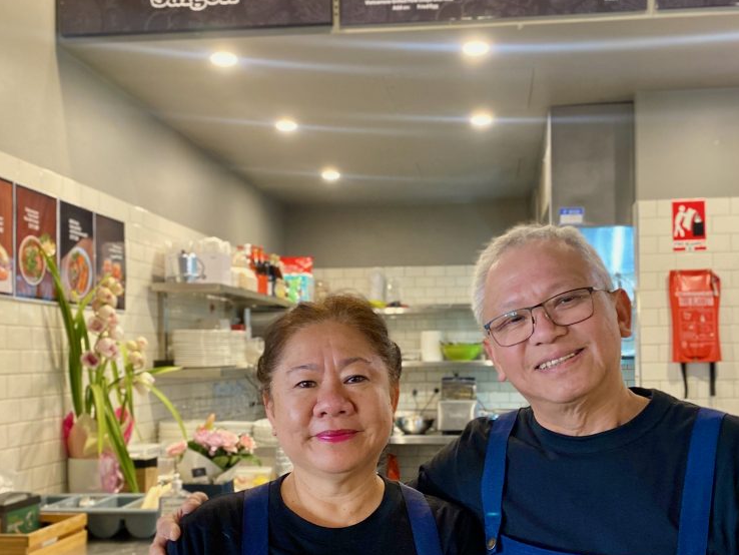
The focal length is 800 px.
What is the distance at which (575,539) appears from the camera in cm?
128

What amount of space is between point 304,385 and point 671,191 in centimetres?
313

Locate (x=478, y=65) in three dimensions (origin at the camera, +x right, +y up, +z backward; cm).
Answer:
(48, 92, -355)

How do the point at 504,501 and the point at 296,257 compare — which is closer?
the point at 504,501

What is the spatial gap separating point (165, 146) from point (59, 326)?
1.53 meters

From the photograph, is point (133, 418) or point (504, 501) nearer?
point (504, 501)

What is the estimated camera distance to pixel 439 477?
1499mm

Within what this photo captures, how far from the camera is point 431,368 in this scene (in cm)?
646

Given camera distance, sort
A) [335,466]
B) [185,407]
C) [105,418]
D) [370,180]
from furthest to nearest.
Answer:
[370,180]
[185,407]
[105,418]
[335,466]

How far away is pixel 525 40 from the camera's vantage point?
3.26m

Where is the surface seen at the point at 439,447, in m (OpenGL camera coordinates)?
(0.53, -1.28, -5.89)

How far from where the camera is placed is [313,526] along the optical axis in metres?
1.32

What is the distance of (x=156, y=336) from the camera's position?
4135 millimetres

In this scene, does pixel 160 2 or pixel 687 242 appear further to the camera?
pixel 687 242

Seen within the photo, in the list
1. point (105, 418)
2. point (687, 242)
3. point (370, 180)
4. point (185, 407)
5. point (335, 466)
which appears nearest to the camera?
point (335, 466)

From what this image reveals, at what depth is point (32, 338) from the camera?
298 cm

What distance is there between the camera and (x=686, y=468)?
125 centimetres

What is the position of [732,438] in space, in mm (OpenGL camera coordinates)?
(591, -261, -1254)

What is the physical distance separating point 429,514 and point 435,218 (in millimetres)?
5745

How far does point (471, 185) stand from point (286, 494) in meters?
5.06

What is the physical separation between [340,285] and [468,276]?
112 centimetres

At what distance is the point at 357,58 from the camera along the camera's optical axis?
3454 millimetres

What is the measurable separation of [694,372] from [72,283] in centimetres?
290
